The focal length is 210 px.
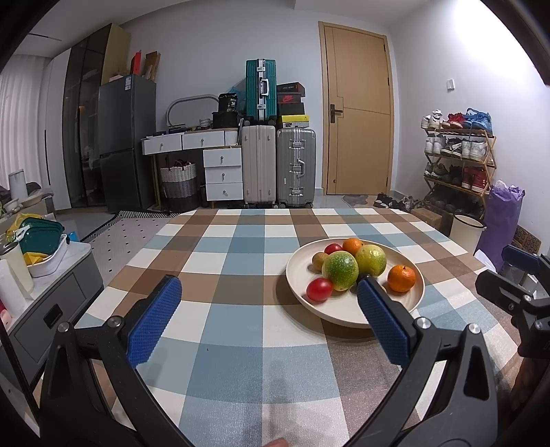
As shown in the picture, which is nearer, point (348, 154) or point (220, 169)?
point (220, 169)

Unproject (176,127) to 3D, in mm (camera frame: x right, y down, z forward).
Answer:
(-992, -946, 1977)

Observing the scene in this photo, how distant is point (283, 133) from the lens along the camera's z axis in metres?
1.717

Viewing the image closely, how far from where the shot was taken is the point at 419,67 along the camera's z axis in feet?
4.658

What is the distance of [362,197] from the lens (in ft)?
7.565

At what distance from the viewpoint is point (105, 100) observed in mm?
1432

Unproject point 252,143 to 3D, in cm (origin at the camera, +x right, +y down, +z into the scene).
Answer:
(-14.5, -61.5, 173.3)

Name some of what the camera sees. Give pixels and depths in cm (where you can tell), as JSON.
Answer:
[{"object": "table", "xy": [240, 361], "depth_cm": 16.4}, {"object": "shoe rack", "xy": [457, 162]}, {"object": "cream plate", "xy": [344, 314]}]

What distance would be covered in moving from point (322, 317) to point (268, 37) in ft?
8.580

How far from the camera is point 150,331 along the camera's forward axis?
0.224ft

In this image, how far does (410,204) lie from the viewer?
1705mm

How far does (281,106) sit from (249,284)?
1.840 m

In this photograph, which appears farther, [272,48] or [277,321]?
[272,48]

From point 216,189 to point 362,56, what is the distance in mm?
2319

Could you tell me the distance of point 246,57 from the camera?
6.031 ft

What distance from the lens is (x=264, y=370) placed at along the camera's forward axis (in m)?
0.155

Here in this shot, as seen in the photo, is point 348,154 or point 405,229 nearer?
point 405,229

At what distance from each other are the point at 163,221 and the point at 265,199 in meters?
0.927
